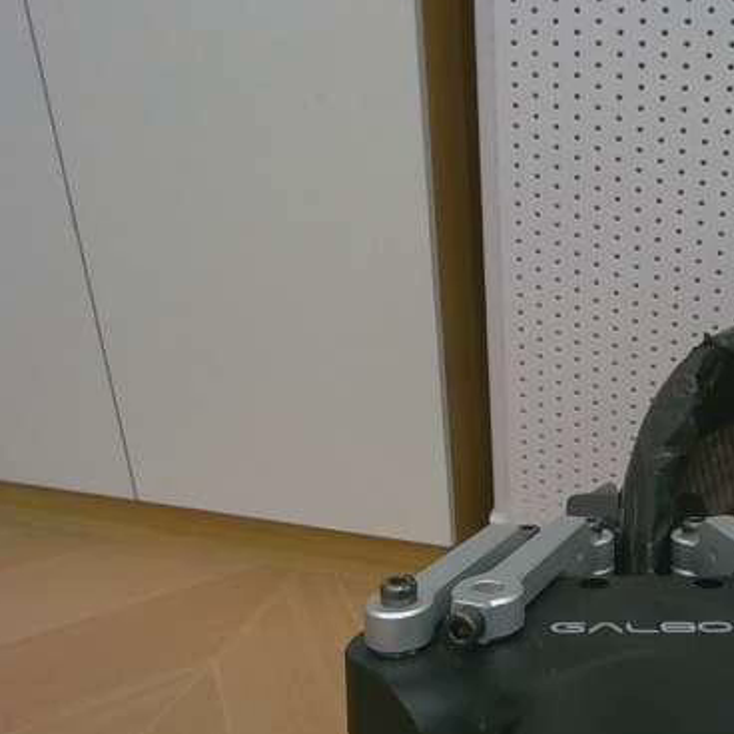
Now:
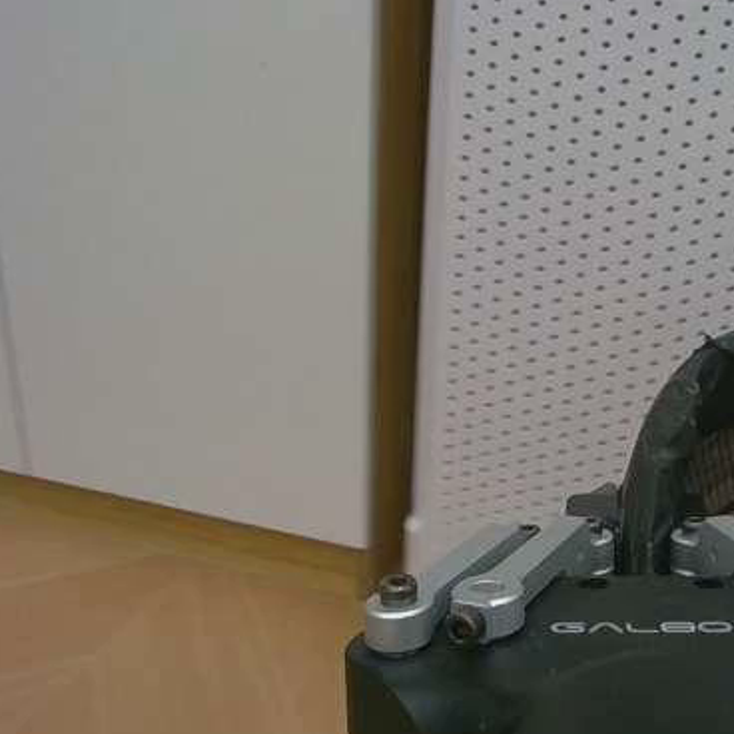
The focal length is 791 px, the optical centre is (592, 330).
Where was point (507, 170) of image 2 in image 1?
[557, 172]
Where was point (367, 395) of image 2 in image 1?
[442, 399]
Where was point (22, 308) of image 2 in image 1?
[120, 344]
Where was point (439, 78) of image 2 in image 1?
[485, 92]
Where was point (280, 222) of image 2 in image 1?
[347, 243]
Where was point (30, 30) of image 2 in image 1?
[108, 88]
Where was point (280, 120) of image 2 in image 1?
[340, 147]
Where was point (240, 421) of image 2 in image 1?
[325, 434]
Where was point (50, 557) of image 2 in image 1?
[163, 574]
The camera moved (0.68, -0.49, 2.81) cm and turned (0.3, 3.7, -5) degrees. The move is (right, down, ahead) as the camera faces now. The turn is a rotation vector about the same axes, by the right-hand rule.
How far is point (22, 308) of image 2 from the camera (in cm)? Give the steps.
Match in image 1: (120, 344)
Lens distortion: small
With the camera's turn undone = (120, 344) rotated by (-0.3, -3.7, 5) degrees = (48, 304)
Shift in x = 48 - 22 = 26 px
Pixels from centre = 48 - 592 = -544 px
Depth = (focal length * move right - pixels from centre * move ahead) / shift = (791 * 0.68 - (-544) * 2.81) / 26 = (537.88 - (-1528.64)) / 26 = 2066.52 / 26 = 79.5 cm
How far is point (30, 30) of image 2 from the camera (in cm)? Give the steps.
Match in image 1: (108, 88)
Lens distortion: small
With the camera's turn undone = (108, 88) rotated by (-0.3, -3.7, 5) degrees = (60, 37)
Shift in x = 60 - 30 = 30 px
Pixels from centre = 60 - 592 = -532 px
Depth = (focal length * move right - pixels from centre * move ahead) / shift = (791 * 0.68 - (-532) * 2.81) / 30 = (537.88 - (-1494.92)) / 30 = 2032.8 / 30 = 67.8 cm
